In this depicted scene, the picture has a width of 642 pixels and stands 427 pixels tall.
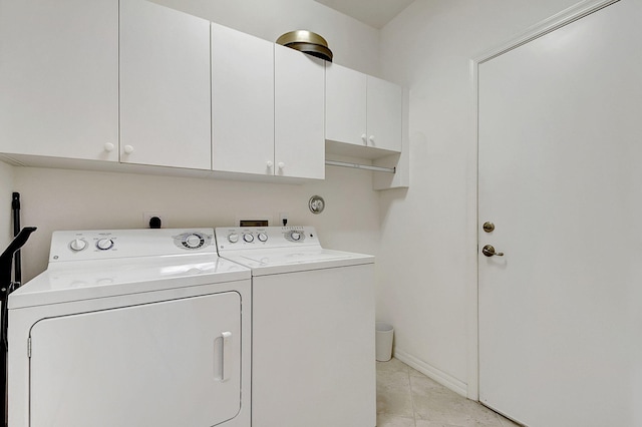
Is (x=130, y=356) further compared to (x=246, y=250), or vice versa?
(x=246, y=250)

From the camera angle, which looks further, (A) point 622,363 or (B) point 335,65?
(B) point 335,65

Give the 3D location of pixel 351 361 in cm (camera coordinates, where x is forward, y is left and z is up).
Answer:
(151, -16, -77)

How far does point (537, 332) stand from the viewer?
1.56m

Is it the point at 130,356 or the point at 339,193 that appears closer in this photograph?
the point at 130,356

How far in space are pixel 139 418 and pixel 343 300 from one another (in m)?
0.93

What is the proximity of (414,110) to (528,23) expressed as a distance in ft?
2.74

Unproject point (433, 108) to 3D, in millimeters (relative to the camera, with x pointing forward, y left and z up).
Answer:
(2137, -825, 767)

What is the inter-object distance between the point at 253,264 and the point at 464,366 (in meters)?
1.58

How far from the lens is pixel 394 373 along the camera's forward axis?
2.21m

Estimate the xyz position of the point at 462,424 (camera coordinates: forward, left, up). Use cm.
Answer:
(165, -80, -119)

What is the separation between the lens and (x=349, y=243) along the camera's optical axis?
2480 millimetres

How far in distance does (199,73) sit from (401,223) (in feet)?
5.81

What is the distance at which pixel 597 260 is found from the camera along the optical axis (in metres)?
1.35

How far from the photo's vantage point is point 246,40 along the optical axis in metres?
1.62

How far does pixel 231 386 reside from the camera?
3.90 ft

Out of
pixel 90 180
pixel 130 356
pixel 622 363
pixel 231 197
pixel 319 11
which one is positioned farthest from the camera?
pixel 319 11

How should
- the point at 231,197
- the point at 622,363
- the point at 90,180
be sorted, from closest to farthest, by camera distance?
the point at 622,363 → the point at 90,180 → the point at 231,197

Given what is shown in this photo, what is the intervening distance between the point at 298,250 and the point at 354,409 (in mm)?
951

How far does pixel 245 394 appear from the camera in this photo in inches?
48.1

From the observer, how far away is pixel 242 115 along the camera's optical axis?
161cm

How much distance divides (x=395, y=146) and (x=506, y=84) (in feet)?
2.60

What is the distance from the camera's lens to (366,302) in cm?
158
